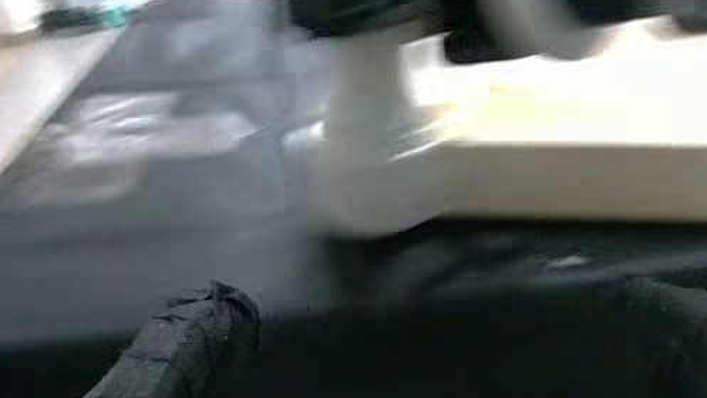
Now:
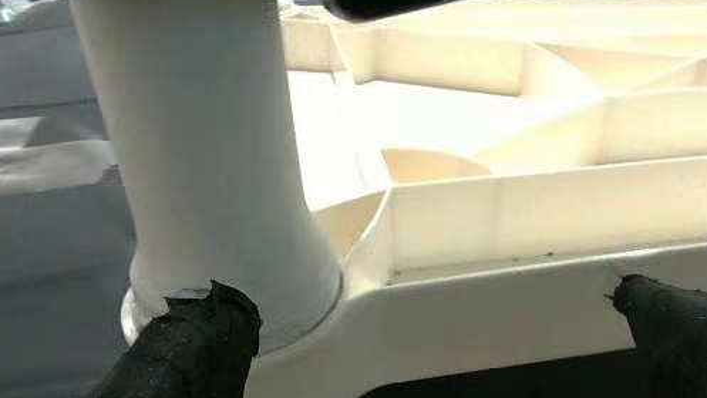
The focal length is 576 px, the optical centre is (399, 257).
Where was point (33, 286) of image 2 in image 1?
[187, 232]
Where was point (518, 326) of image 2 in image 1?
hidden
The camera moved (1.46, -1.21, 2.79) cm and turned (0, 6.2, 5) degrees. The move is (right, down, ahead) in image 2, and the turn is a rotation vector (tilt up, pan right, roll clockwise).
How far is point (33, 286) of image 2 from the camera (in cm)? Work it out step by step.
Match in image 1: (187, 232)
Lens distortion: small
Without the rotation = (187, 232) rotated by (0, -6.2, -5) degrees = (112, 253)
Parallax in x = 112 - 33 = 79 px
Pixels from centre = 112 - 399 = -287 px
Depth = (focal length · move right - pixels from centre · move ahead) / parallax = (576 · 1.46 - (-287) · 2.79) / 79 = (840.96 - (-800.73)) / 79 = 1641.69 / 79 = 20.8 cm
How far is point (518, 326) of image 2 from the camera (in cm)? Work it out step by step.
Match in image 1: hidden, so can't triangulate
Estimated depth ≈ 14.7 cm
